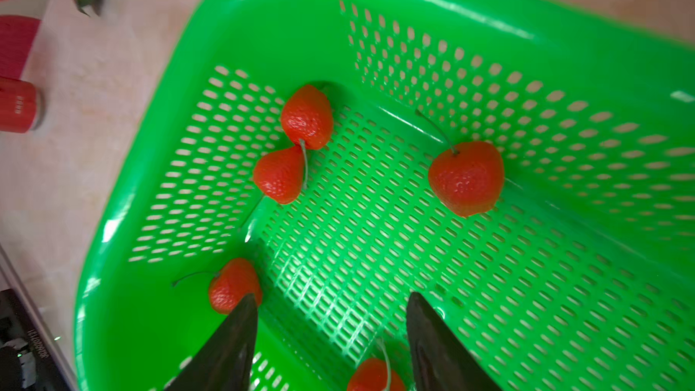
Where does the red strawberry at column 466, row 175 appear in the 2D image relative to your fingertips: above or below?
Above

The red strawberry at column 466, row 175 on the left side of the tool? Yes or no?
No

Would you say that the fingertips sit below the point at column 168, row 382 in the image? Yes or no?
No

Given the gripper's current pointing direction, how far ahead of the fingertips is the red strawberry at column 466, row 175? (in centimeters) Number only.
6.6

